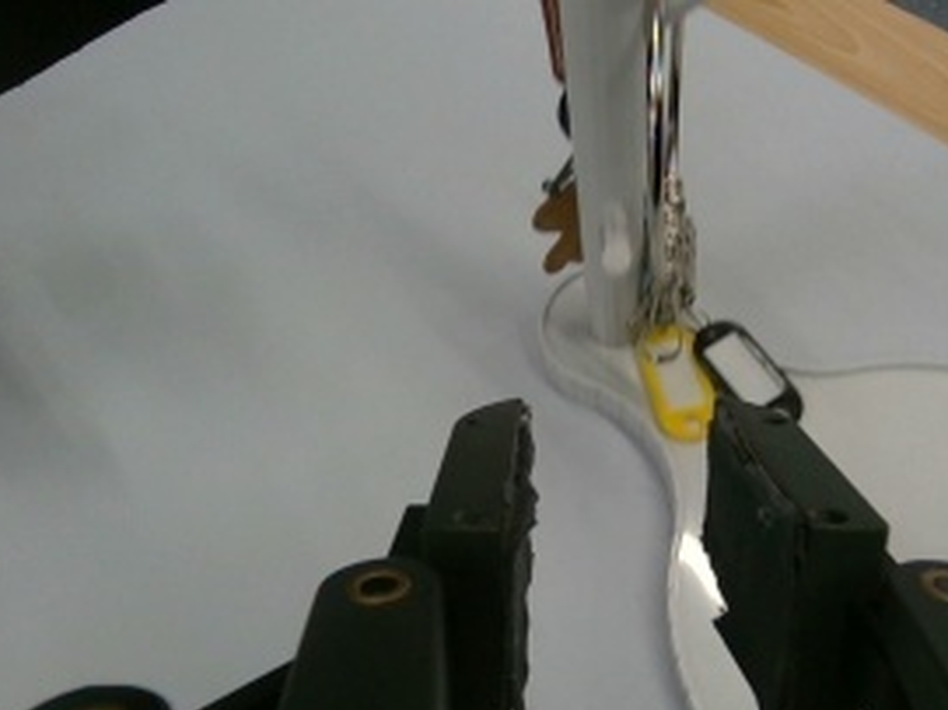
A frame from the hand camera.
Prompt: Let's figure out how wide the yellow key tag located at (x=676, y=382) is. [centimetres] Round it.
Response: 2 cm

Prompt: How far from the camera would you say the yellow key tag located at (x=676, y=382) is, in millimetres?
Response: 272 mm

